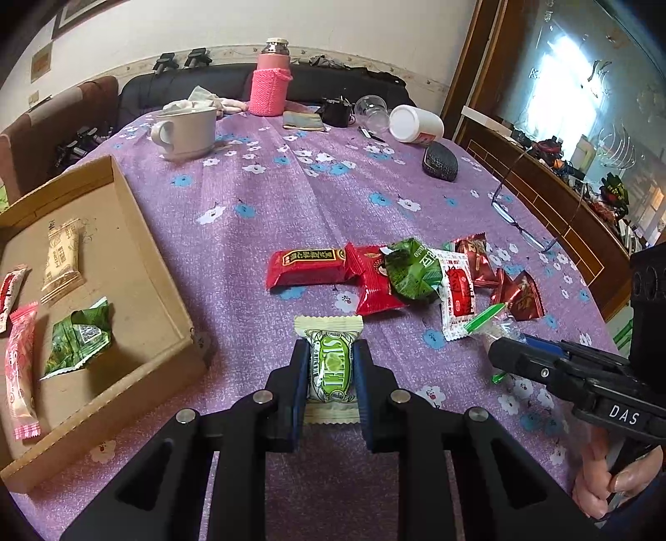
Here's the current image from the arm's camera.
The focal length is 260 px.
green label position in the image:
(x=331, y=366)
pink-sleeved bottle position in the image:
(x=271, y=88)
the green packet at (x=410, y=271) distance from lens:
168mm
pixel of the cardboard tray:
(x=137, y=250)
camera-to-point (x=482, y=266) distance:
203mm
